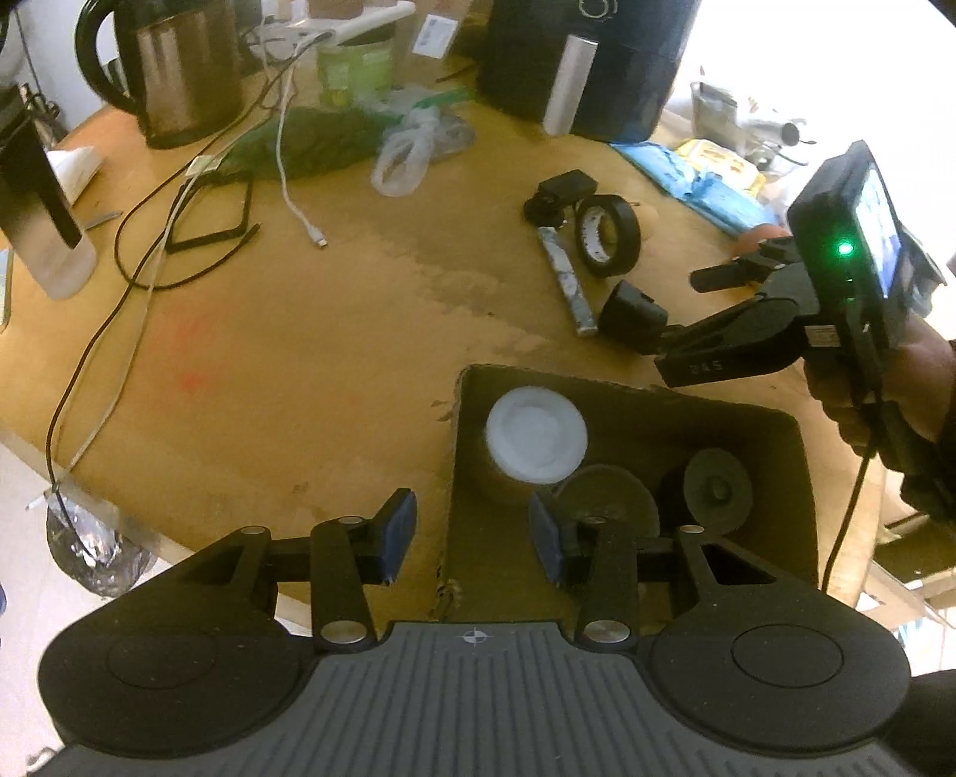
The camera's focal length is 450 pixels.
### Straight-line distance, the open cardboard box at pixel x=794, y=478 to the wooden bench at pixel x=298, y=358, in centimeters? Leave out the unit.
35.5

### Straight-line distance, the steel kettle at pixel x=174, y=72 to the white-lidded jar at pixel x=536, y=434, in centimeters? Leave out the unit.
58.5

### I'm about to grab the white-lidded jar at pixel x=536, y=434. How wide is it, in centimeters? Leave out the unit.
5.5

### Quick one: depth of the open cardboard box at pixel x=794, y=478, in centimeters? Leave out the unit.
23.4

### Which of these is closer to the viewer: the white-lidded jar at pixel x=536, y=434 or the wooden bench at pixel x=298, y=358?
white-lidded jar

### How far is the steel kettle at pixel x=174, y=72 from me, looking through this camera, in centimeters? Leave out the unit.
33.7

